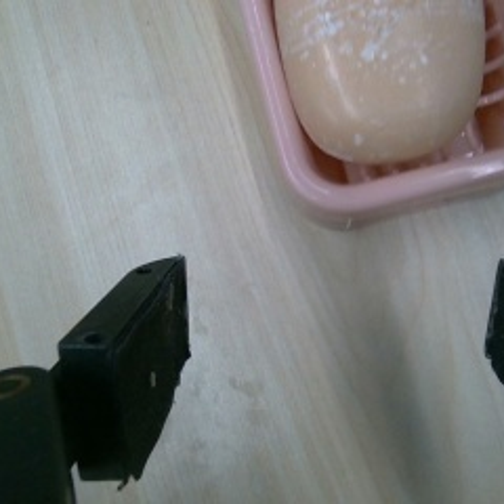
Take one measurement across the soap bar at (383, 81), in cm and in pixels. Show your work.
Actual span ≈ 5.4 cm
Opposite edges: (286, 81), (481, 81)
Span in pixels = 481 − 286 = 195 px
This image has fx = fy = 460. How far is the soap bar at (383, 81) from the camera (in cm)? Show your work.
Distance from the camera = focal length × actual span / span in pixels = 460 × 5.4 / 195 = 12.7 cm
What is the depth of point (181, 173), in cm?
16.9
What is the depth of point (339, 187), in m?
0.131
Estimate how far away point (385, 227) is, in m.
0.161
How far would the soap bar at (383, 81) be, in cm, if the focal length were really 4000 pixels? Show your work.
Distance from the camera = focal length × actual span / span in pixels = 4000 × 5.4 / 195 = 110.8 cm
